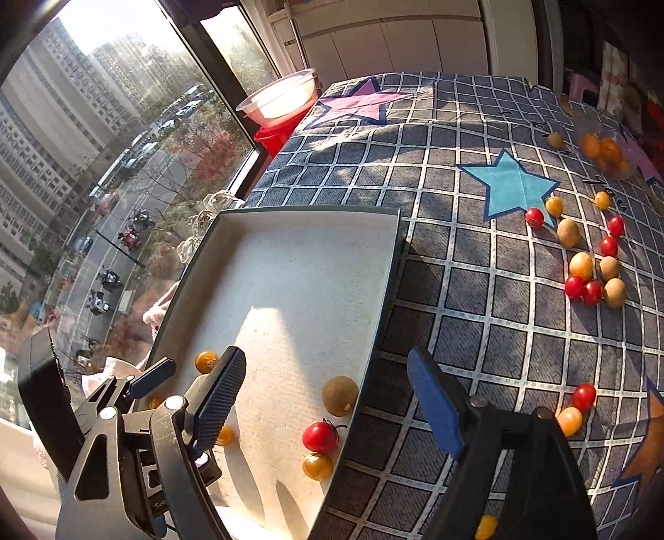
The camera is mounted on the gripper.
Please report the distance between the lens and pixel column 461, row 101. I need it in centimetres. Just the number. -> 30.8
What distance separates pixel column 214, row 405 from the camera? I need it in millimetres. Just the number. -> 79
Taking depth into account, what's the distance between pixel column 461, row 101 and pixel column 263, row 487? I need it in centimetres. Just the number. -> 57.1
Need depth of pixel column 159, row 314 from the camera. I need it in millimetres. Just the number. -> 704
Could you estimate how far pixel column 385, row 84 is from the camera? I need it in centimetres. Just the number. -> 40.2
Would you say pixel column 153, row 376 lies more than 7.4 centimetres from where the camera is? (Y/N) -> Y
